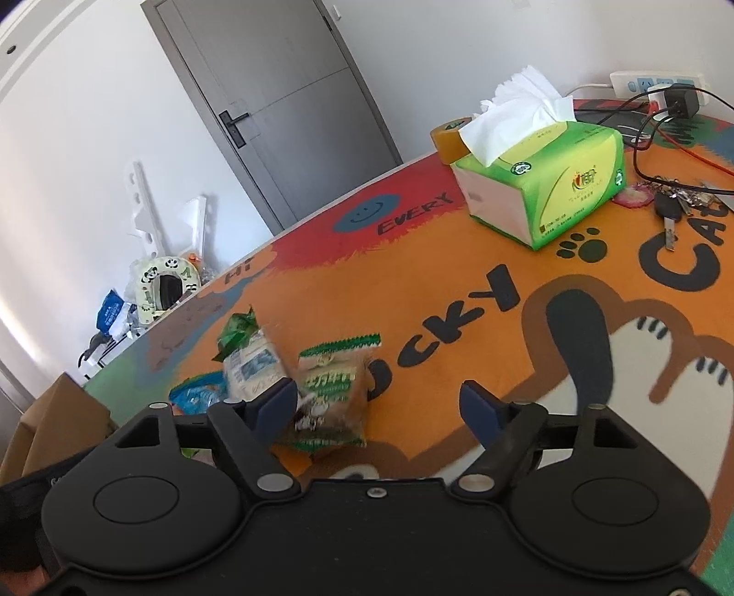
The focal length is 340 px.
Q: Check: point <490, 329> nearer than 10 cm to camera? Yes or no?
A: no
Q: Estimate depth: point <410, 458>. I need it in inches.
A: 6.3
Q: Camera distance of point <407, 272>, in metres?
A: 0.289
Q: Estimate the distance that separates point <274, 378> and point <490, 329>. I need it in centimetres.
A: 13.2
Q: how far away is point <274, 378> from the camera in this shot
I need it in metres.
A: 0.191
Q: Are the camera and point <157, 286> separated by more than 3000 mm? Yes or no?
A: no
